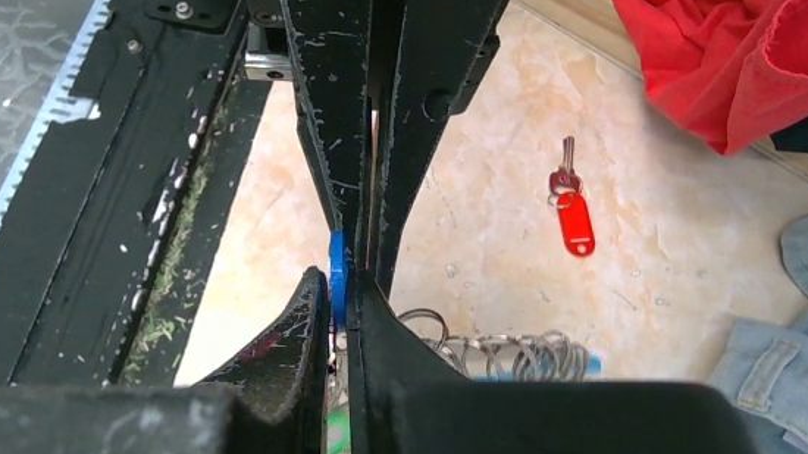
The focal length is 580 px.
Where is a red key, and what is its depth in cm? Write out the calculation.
Pixel: (570, 203)
Edge pixels: (568, 191), (582, 256)
Size in the image = √((582 - 568)² + (256 - 191)²) = 66 px
Physical size ≈ 4.9 cm
Depth = focal length · physical size / size in the image = 580 · 4.9 / 66 = 43.1 cm
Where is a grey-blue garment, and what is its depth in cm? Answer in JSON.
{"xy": [773, 372], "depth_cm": 31.9}
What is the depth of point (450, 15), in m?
0.125
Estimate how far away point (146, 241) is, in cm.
40.9
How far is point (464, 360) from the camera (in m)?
0.380
